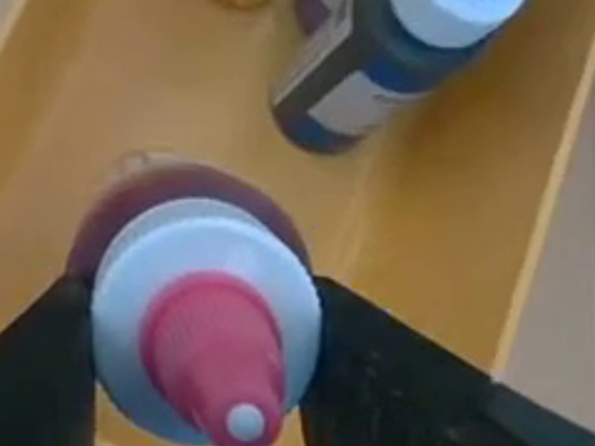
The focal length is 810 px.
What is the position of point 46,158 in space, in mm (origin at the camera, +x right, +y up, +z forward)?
(-81, 21, 248)

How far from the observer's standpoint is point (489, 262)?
0.730 feet

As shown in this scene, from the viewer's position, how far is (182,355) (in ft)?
0.28

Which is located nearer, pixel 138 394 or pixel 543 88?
pixel 138 394

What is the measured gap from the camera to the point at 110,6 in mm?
262

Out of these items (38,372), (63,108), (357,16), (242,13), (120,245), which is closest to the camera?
(38,372)

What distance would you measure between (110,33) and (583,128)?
174mm

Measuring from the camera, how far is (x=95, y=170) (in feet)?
0.82

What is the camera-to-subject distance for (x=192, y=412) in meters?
0.08

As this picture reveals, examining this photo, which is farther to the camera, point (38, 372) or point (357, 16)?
point (357, 16)

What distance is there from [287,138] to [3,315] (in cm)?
11.0

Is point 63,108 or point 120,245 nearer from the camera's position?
point 120,245

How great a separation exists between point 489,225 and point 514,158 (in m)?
0.02

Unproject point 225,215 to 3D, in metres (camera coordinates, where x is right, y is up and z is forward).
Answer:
(-0.009, 0.001, 0.096)

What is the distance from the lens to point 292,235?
0.355 feet

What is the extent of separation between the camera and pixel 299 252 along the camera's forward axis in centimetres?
10.7

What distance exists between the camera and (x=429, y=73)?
21.5 cm

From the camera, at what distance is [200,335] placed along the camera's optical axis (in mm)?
85

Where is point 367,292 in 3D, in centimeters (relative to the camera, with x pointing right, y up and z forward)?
(2.0, -2.2, 27.0)

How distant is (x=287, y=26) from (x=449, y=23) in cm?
9.7

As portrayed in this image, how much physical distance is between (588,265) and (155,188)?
227 mm

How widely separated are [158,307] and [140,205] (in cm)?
2.2

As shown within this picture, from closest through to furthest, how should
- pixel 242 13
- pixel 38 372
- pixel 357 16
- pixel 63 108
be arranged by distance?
pixel 38 372 → pixel 357 16 → pixel 63 108 → pixel 242 13
